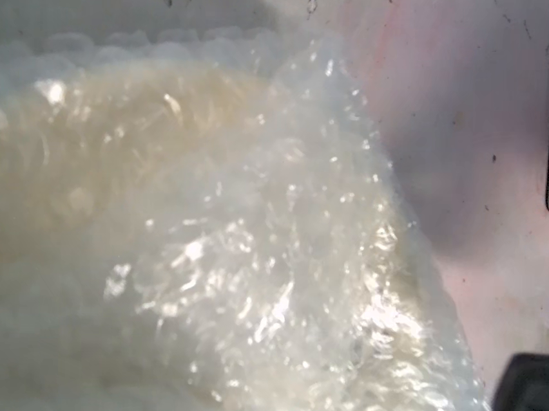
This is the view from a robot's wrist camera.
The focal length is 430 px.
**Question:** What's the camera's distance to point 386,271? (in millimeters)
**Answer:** 149 millimeters.

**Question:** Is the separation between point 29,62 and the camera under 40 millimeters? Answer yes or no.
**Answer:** No.

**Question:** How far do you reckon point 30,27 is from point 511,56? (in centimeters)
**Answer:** 18.9 centimeters.

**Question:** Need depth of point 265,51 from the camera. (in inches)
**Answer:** 4.3 inches.

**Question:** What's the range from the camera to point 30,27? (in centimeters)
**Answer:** 7.5 centimeters.

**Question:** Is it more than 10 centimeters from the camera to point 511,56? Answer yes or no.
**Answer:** Yes.

